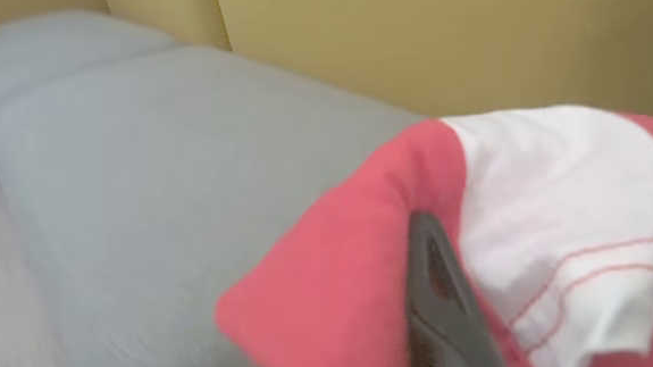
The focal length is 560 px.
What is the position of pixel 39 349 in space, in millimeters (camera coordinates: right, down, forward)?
(-523, 305, 1073)

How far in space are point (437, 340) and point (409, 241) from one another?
2.4 centimetres

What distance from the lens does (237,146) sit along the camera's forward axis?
0.813 metres

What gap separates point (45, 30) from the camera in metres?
1.989

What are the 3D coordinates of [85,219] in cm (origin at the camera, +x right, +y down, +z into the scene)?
(-30.0, 4.6, 73.6)

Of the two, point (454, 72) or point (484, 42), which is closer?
point (484, 42)

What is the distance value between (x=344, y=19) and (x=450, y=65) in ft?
0.941

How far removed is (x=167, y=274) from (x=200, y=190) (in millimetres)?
152

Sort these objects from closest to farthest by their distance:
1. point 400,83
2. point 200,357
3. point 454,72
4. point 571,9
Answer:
point 200,357 → point 571,9 → point 454,72 → point 400,83

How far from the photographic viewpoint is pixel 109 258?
65.0 cm

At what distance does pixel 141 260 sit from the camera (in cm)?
62.4

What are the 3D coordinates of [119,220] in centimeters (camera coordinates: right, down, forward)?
(-24.8, 4.6, 70.5)

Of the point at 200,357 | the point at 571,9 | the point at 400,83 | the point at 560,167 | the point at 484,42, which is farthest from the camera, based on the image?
the point at 400,83

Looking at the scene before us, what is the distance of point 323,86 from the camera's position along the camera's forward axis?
1063 mm

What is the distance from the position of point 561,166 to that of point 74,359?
643 mm

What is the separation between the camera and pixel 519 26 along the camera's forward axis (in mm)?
702

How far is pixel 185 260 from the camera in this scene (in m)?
0.604

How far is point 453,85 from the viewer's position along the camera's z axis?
0.844m

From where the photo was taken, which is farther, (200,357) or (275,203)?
(275,203)

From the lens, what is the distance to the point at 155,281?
59.0cm

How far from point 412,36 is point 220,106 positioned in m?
0.348

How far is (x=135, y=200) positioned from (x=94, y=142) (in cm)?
25.4
